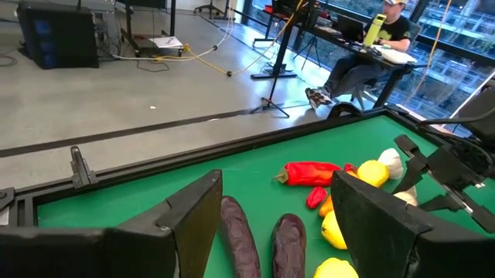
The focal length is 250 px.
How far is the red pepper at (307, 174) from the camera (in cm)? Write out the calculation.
Actual size ~ 4.0 cm
Edges: (307, 161), (307, 185)
Apparent size = 185 - 161 = 24 px
Depth = focal length * actual size / apparent size = 250 * 4.0 / 24 = 41.7 cm
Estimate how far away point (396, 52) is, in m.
1.997
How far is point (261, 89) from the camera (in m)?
2.623
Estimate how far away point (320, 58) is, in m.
3.478
